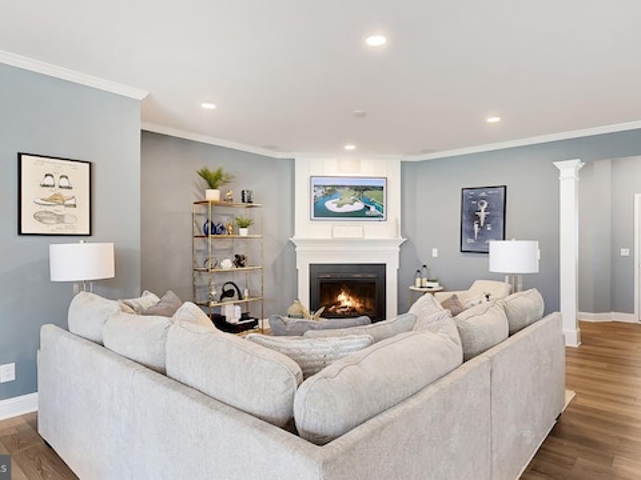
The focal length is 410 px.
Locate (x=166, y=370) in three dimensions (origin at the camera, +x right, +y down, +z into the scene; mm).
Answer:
(-636, 545, 1769)

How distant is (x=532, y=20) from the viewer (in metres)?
2.22

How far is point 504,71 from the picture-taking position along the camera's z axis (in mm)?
2897

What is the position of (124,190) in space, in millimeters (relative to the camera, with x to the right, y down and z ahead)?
(-1646, -426, 3641)

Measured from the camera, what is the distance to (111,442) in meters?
1.81

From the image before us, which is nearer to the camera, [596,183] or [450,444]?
[450,444]

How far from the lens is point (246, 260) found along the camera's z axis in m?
5.51

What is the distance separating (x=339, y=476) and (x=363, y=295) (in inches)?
200

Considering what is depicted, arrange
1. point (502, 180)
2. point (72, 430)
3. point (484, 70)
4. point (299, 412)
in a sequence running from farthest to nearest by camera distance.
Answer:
point (502, 180)
point (484, 70)
point (72, 430)
point (299, 412)

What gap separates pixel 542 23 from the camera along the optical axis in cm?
224

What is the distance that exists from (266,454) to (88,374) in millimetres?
1327

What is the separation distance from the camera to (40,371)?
2.61m

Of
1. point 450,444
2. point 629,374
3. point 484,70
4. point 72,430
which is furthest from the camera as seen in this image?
point 629,374

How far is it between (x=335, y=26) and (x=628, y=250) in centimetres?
603

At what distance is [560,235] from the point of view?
4635mm

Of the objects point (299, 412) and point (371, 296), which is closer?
point (299, 412)

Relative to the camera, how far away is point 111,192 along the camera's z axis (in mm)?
3564

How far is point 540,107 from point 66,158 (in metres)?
4.07

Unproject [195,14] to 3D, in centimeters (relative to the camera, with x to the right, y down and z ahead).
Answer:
(-69, -126, 235)

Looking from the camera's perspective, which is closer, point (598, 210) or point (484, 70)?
point (484, 70)

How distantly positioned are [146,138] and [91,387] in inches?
133

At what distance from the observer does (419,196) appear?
6.05 meters

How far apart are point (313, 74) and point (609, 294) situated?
584 cm
